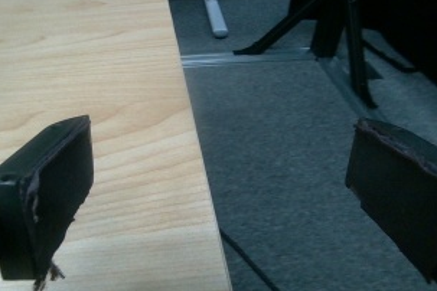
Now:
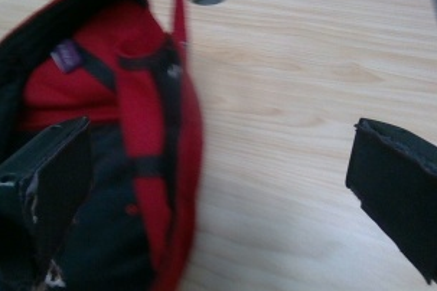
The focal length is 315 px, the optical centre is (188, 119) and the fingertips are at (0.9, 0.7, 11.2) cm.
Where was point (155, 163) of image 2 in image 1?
out of view
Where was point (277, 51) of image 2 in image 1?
[11, 3]
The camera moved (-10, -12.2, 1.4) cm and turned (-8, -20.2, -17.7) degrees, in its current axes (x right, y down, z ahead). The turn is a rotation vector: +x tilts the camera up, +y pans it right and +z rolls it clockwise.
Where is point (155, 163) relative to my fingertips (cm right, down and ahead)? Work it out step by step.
Match in image 1: out of view, so can't triangulate
Depth by eye ≈ 20.0 cm
Right of the camera = (x − centre x) × depth ÷ focal length = (155 − 188) × 20.0 ÷ 315 = -2.1 cm
Down from the camera = (y − centre y) × depth ÷ focal length = (163 − 119) × 20.0 ÷ 315 = 2.8 cm
From the fingertips = (right, down, depth) − fingertips = (-2.1, 2.8, 20.0) − (0.9, 0.7, 11.2) = (-3.0, 2.1, 8.8) cm
Would the fingertips close on that exact spot? no
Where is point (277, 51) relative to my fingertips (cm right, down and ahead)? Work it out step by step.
Match in image 1: (11, 3)
Lens distortion: small
Corrected for the turn = (11, 3) rotated by (8, 20.2, 17.7) degrees = (176, -66)
Shift in y = -66 − 51 = -117 px
Pixels from centre = -66 − 119 = -185 px
Depth = (focal length × move down − pixels from centre × move ahead) ÷ shift = (315 × (-12.2) − (-185) × 1.4) ÷ (-117) = (-3843 − (-259)) ÷ (-117) = -3584 ÷ (-117) = 30.6 cm
Right of the camera = (x − centre x) × depth ÷ focal length = (277 − 188) × 30.6 ÷ 315 = 8.6 cm
Down from the camera = (y − centre y) × depth ÷ focal length = (51 − 119) × 30.6 ÷ 315 = -6.6 cm
From the fingertips = (right, down, depth) − fingertips = (8.6, -6.6, 30.6) − (0.9, 0.7, 11.2) = (7.7, -7.3, 19.4) cm
Would the fingertips close on that exact spot? no
